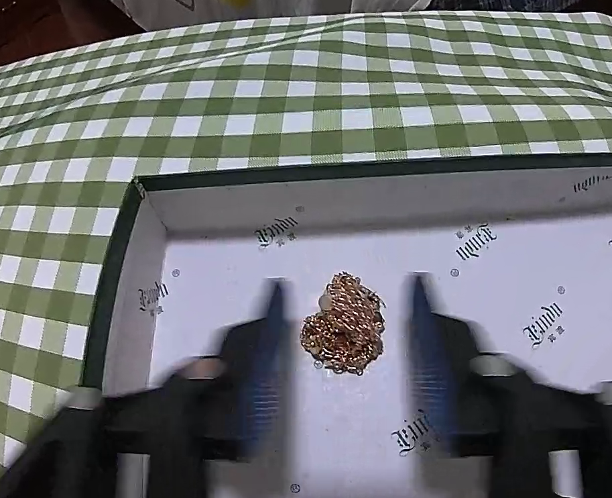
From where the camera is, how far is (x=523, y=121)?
0.17 m

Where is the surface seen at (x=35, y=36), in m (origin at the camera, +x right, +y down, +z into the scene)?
(-1.180, -0.822, 1.289)

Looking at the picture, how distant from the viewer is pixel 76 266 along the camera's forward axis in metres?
0.17

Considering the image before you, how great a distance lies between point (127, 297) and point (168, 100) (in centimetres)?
12.5

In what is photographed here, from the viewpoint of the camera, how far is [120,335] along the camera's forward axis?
0.413 ft

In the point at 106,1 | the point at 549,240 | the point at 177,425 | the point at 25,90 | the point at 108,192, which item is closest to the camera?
the point at 177,425

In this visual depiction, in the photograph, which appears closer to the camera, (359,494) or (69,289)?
(359,494)

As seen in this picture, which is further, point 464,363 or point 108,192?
point 108,192

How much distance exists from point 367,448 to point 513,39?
0.27 m

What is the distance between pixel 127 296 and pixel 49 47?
1626mm

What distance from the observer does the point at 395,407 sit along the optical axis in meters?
0.13

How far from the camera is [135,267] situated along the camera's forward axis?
13.9 cm

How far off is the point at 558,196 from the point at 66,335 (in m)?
0.21

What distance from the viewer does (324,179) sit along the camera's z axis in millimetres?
137

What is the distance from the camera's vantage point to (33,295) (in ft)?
0.52

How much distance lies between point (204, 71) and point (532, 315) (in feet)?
0.69

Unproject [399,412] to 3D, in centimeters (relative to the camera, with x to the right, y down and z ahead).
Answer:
(2.9, 5.4, 12.5)

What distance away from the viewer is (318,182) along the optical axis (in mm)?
138

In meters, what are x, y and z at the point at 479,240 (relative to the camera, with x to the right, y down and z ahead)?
(0.067, -0.002, 0.149)

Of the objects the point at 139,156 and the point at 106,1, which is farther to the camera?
the point at 106,1

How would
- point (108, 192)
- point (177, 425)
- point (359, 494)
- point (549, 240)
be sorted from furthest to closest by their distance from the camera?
point (108, 192), point (549, 240), point (359, 494), point (177, 425)

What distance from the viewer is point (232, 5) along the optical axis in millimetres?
448

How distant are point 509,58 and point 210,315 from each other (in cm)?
23.4
